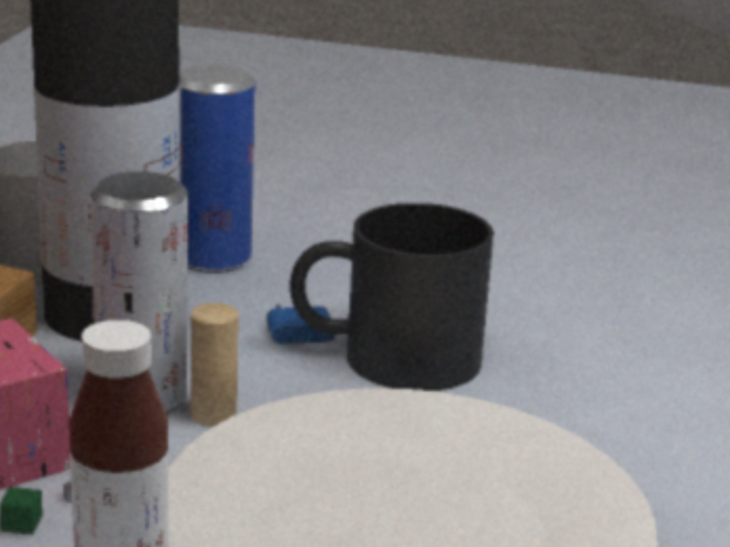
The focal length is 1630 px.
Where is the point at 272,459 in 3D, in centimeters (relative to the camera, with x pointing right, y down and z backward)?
(-5.0, 10.0, -87.2)

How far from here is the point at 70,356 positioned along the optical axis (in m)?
0.989

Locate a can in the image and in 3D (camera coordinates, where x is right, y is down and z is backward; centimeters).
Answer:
(144, 268), at (-12.0, -0.3, -88.1)

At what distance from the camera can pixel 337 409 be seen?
91.6 cm

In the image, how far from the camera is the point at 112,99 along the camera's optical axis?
3.090ft

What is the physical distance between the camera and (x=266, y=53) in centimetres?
158.7

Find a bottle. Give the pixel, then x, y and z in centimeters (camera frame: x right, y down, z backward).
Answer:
(118, 480), at (-10.9, 9.2, -71.1)

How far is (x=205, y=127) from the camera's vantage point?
3.492 ft

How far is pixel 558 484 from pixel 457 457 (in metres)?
0.060

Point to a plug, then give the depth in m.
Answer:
(295, 327), 1.014 m

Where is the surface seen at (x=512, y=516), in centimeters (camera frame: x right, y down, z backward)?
(7.6, 12.6, -84.3)

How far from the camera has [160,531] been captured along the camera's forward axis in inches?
28.96

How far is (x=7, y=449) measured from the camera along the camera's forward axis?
2.749ft

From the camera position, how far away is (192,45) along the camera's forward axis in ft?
5.261
